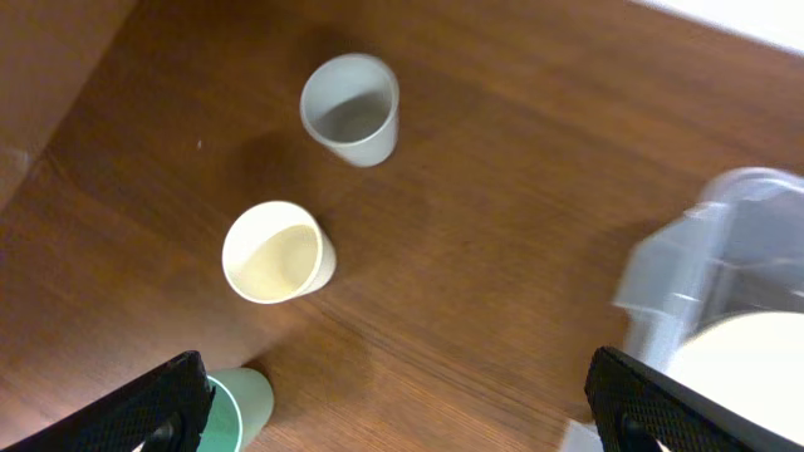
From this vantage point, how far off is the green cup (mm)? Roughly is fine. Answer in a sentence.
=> Looking through the camera, the green cup is about 298 mm away.
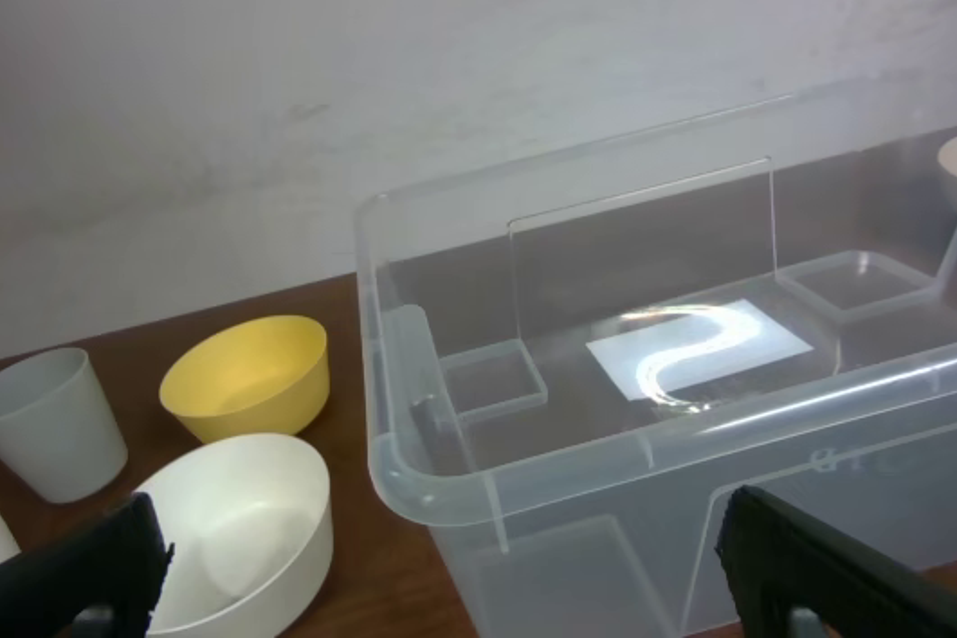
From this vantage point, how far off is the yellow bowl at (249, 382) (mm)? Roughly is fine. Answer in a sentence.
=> Looking through the camera, the yellow bowl at (249, 382) is about 446 mm away.
